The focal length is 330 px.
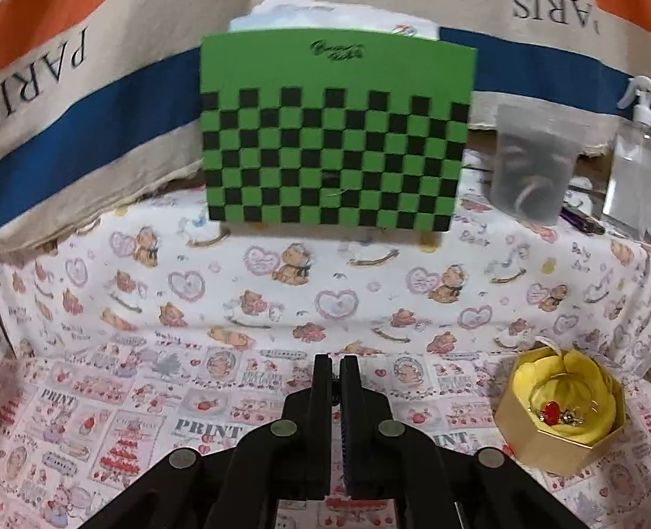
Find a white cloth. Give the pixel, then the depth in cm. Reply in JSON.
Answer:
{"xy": [343, 287], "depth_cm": 26.8}

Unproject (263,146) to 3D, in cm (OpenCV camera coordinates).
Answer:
(-4.0, -7.6, 19.5)

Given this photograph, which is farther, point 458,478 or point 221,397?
point 221,397

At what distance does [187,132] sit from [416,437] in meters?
0.279

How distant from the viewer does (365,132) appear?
0.190 meters

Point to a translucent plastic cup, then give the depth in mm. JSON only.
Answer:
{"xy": [533, 160], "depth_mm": 237}

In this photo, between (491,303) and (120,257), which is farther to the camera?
(491,303)

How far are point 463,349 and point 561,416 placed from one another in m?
0.128

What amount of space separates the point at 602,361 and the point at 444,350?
233 millimetres

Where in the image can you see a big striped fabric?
(85,65)

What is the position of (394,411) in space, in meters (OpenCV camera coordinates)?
(0.057, 0.121, 0.244)

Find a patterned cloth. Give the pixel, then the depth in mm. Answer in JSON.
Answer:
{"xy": [132, 435], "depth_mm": 197}

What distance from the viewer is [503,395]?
23.4 centimetres

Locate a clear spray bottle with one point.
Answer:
(641, 160)

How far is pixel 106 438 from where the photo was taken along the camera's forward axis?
0.190 meters

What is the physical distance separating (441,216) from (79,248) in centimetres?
32.4

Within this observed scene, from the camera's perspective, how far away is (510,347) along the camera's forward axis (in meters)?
0.306

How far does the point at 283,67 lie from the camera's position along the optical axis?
169 millimetres

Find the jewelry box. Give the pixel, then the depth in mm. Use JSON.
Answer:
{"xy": [562, 419], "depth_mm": 197}

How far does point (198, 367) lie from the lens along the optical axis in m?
0.276

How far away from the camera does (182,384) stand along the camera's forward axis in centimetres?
25.5

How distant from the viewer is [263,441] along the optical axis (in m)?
0.070

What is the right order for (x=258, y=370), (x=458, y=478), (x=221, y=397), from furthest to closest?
(x=258, y=370) → (x=221, y=397) → (x=458, y=478)
